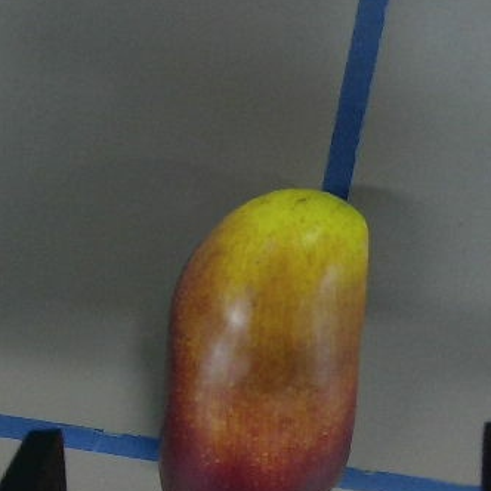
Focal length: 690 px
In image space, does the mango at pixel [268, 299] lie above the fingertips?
Yes.
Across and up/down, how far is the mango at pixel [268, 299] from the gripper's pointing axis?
Right 0.002 m / up 0.024 m.
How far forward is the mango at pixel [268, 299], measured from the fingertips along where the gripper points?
0.036 m.
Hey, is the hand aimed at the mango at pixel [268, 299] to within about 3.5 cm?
Yes.
